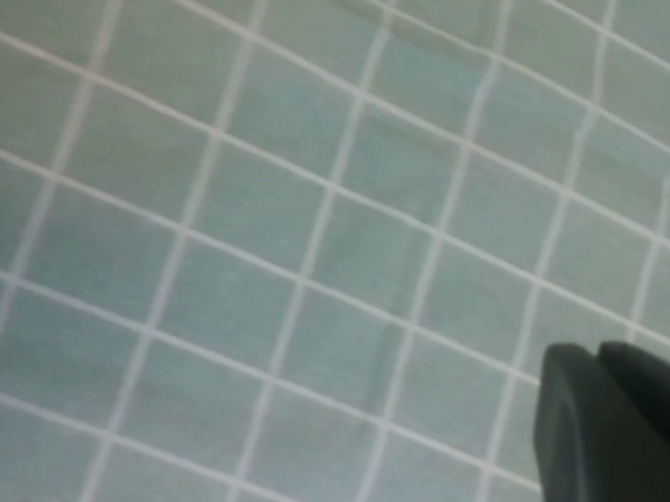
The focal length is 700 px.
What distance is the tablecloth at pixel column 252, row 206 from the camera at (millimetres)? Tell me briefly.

Looks like 277mm.

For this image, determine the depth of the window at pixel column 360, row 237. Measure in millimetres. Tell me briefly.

I can't spot any window.

